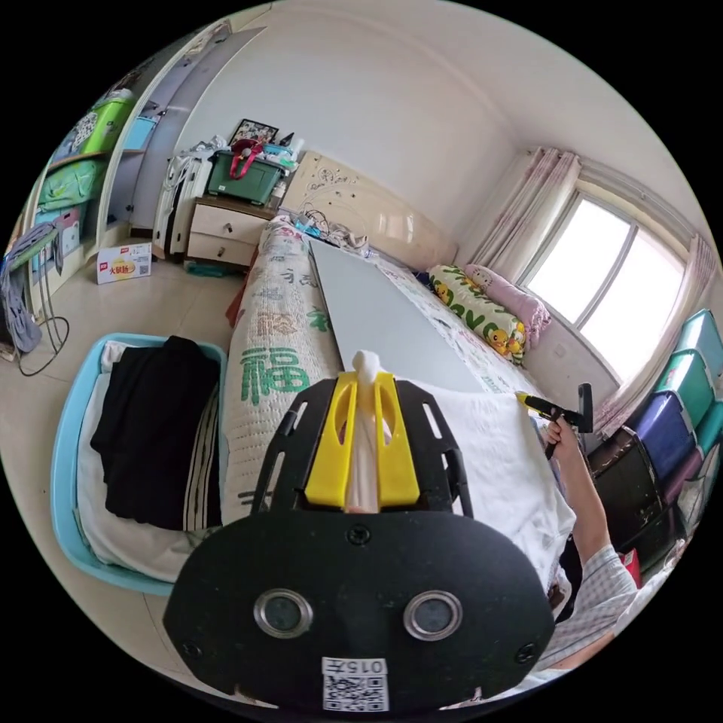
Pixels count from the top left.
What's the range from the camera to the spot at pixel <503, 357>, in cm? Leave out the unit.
161

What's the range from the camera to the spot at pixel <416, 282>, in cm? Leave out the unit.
205

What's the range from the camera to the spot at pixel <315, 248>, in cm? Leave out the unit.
112

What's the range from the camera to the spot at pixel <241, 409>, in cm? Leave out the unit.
27

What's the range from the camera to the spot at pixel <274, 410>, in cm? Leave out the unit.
28

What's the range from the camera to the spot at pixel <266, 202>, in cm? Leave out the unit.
148

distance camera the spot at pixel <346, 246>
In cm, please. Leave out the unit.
170

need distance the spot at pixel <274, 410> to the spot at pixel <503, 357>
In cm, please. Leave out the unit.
190

